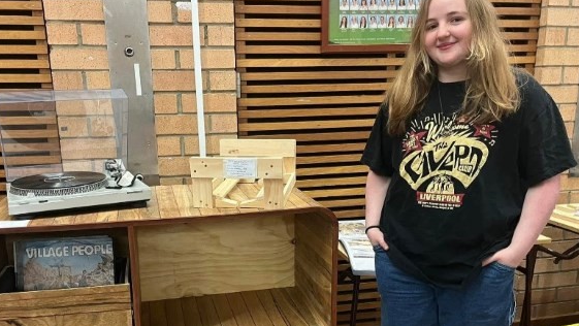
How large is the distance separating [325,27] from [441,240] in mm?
1145

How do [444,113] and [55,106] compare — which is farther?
[55,106]

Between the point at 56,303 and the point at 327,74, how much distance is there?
144cm

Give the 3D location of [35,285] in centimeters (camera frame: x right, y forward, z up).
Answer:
(-82, 146, -40)

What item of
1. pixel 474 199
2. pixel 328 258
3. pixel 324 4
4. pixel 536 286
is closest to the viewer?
pixel 474 199

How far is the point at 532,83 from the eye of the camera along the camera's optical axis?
1279mm

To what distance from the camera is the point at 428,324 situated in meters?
1.43

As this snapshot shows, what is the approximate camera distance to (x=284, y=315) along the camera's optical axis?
179 centimetres

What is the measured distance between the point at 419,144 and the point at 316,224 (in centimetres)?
53

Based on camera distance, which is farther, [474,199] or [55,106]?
[55,106]

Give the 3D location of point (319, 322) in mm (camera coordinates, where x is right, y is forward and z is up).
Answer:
(108, 1688, -583)

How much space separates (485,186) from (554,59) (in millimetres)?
1409

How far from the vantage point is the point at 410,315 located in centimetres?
143

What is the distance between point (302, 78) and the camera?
83.5 inches

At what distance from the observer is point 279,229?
197 cm

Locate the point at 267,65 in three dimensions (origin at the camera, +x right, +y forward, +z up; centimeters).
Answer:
(-10, 206, 44)

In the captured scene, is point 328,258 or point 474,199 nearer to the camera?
point 474,199

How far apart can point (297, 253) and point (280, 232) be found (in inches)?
4.5

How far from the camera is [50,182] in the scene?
1.52m

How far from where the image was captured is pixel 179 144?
1.99 meters

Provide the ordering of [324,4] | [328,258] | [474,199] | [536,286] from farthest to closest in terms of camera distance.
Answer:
1. [536,286]
2. [324,4]
3. [328,258]
4. [474,199]

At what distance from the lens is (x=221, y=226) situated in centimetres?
191

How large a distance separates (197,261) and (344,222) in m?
0.70
